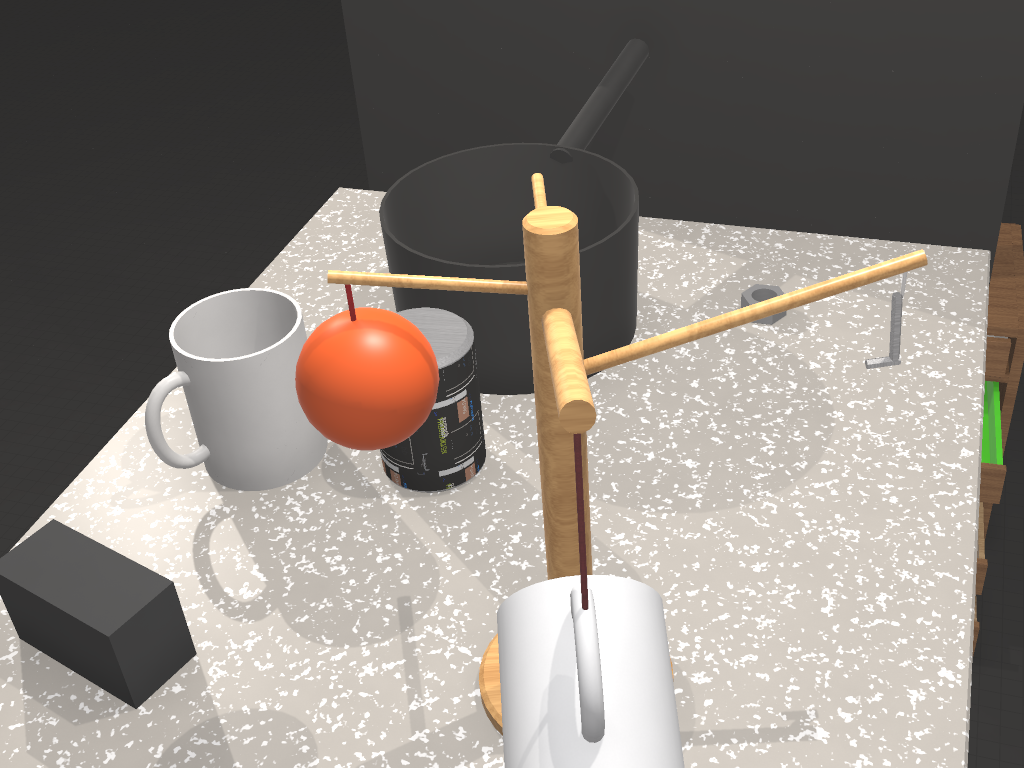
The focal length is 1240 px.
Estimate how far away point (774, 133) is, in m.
1.16
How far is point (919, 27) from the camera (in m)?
1.06
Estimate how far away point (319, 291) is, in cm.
108.4
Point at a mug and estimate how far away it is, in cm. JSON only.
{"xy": [240, 392], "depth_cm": 82.2}
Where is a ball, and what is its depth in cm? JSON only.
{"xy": [367, 379], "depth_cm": 54.6}
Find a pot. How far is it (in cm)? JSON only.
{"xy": [487, 229], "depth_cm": 107.2}
